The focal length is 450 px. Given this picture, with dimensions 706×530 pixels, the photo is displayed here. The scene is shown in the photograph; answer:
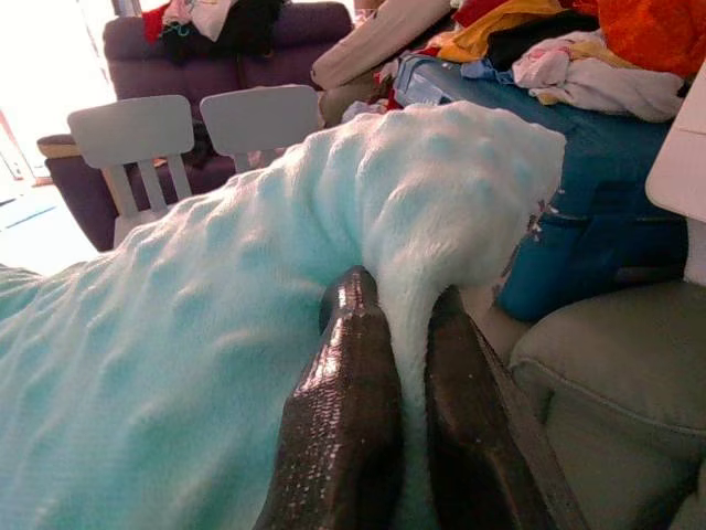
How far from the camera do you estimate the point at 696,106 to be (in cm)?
50.3

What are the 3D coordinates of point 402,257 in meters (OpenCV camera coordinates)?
(0.009, -0.001, 0.079)

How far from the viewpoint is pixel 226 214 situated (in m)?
0.127

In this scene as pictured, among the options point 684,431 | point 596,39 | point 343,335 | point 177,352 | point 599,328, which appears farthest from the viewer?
point 596,39

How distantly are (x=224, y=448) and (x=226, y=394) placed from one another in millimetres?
10

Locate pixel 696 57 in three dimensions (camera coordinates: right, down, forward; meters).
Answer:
(0.513, -0.309, 0.660)

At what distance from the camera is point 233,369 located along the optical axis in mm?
90

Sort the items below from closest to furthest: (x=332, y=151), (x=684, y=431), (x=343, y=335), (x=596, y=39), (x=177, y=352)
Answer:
(x=343, y=335) → (x=177, y=352) → (x=332, y=151) → (x=684, y=431) → (x=596, y=39)

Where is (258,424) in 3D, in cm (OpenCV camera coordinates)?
(-1.7, 3.0, 8.4)

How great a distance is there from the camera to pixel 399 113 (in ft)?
0.414

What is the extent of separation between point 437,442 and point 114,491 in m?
0.062

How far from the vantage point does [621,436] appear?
50.6 centimetres

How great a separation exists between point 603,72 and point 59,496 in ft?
2.542

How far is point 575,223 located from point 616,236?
0.070 metres

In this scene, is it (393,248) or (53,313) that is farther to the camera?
(53,313)

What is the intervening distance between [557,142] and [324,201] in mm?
79

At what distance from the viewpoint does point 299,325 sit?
0.101 meters

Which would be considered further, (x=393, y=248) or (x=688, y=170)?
(x=688, y=170)

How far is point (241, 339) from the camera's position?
0.095 m

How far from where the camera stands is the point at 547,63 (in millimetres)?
681

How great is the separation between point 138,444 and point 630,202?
65.7 centimetres

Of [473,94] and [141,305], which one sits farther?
[473,94]

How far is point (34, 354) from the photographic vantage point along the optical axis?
121 mm
